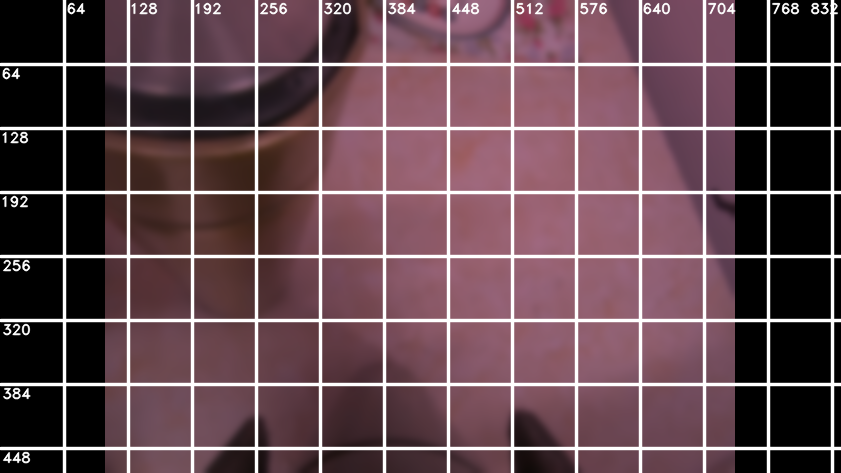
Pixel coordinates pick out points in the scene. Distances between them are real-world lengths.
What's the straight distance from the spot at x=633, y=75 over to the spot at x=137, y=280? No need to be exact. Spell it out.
six hundred twenty millimetres
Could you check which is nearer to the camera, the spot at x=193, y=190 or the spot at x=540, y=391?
the spot at x=193, y=190
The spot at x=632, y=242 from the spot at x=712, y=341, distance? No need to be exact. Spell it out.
one hundred thirty-nine millimetres
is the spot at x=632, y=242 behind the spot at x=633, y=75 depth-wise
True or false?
false
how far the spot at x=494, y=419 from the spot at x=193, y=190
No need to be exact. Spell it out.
two hundred ninety-seven millimetres
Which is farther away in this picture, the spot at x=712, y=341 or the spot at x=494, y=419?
the spot at x=712, y=341
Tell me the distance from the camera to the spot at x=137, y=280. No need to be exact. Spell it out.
two hundred ten millimetres
